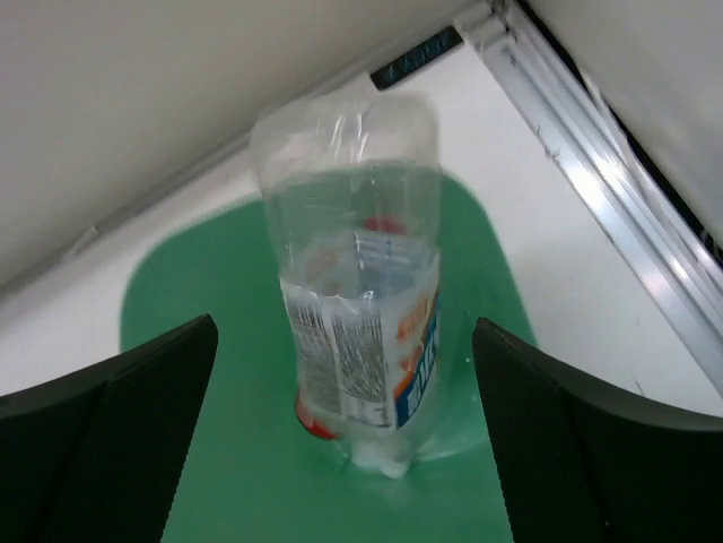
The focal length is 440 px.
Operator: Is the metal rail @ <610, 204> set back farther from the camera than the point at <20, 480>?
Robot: yes
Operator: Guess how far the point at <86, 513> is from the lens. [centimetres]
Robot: 8.2cm from the camera.
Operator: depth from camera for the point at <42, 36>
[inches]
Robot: Somewhere near 13.7in.
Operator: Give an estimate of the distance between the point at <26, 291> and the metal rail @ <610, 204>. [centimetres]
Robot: approx 71.8cm
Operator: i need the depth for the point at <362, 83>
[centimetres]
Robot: It's about 51.8cm away.
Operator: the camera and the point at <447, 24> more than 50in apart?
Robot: no
